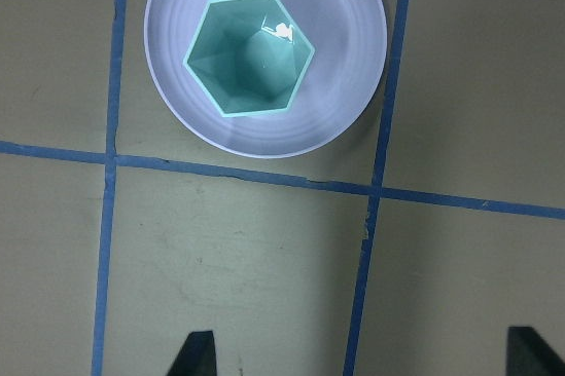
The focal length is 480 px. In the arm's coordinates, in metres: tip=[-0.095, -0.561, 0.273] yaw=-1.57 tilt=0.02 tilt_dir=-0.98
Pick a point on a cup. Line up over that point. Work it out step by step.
Cup: pixel (251, 59)
Where the gripper would land: (330, 200)
Error right in the picture ~ -0.067 m
Error up in the picture ~ 0.128 m
Picture right, in the arm's axes = (cos(yaw), sin(yaw)) = (cos(-1.57), sin(-1.57)) = (0.001, -1.000)
Picture up, in the arm's axes = (-sin(yaw), cos(yaw)) = (1.000, 0.001)
Move = error right * picture right + error up * picture up = -0.067 * (0.001, -1.000) + 0.128 * (1.000, 0.001) = (0.128, 0.067) m
Goal = tip + move = (-0.095, -0.561) + (0.128, 0.067) = (0.033, -0.494) m
Length of the move = sqrt(0.128**2 + 0.067**2) = 0.144 m
Already lined up (within 0.02 m)? 0.144 >= 0.02, so no
